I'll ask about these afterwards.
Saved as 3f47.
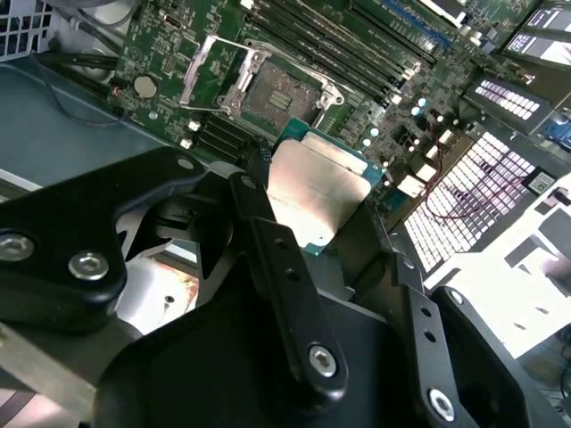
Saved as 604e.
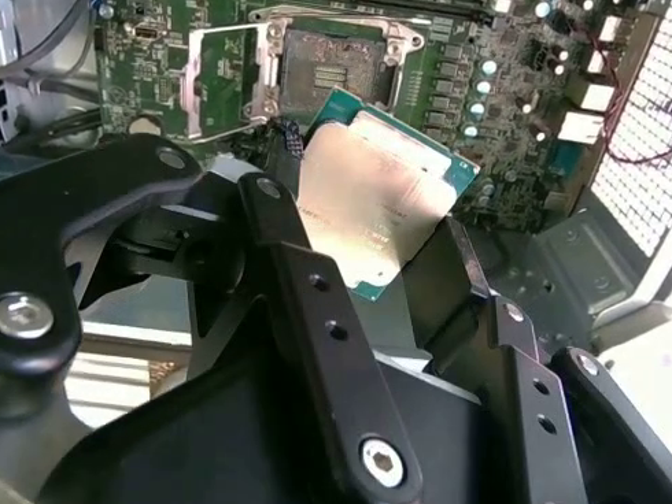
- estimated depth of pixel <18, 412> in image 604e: 0.063 metres
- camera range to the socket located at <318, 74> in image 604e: 0.326 metres
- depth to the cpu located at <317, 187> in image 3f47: 0.150 metres
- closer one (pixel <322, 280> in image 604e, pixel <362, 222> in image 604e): pixel <322, 280> in image 604e
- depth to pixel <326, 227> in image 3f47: 0.162 metres
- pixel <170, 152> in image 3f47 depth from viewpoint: 0.111 metres
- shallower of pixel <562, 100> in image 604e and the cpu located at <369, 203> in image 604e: the cpu located at <369, 203> in image 604e
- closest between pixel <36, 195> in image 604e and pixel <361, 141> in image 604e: pixel <36, 195> in image 604e
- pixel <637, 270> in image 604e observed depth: 0.270 metres
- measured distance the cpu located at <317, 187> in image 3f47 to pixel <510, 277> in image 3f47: 0.439 metres
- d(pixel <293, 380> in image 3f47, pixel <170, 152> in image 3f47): 0.078 metres
